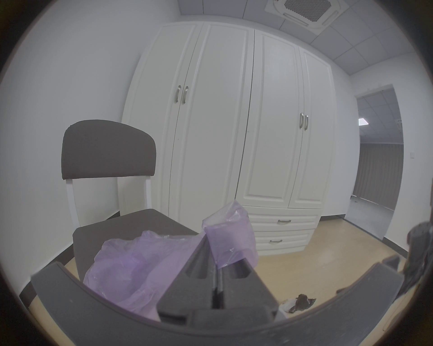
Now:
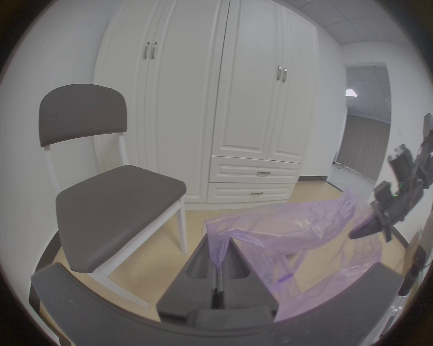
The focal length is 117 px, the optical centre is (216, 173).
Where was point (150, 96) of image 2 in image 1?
[179, 141]
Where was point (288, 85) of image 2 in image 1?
[309, 132]
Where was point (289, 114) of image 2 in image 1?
[310, 161]
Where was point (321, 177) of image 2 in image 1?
[339, 215]
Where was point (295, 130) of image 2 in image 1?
[316, 176]
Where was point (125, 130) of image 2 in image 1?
[152, 174]
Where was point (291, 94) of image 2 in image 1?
[312, 141]
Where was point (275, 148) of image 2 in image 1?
[296, 196]
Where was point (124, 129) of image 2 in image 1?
[152, 173]
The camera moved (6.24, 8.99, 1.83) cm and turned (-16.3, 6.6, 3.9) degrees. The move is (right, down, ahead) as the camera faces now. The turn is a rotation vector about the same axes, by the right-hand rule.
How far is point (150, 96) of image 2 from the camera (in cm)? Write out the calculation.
In image 1: (179, 141)
Lens distortion: too large to triangulate
Depth ≈ 51.2 cm
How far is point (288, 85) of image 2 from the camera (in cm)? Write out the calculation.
In image 1: (309, 132)
Lens distortion: too large to triangulate
Depth ≈ 58.8 cm
